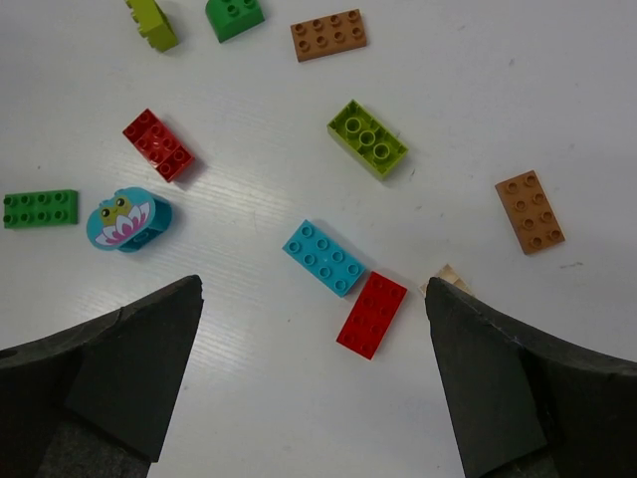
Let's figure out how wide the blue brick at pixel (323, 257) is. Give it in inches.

About 1.2 inches.

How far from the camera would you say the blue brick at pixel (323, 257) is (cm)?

About 31.5 centimeters.

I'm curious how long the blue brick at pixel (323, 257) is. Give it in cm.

About 6.4 centimeters.

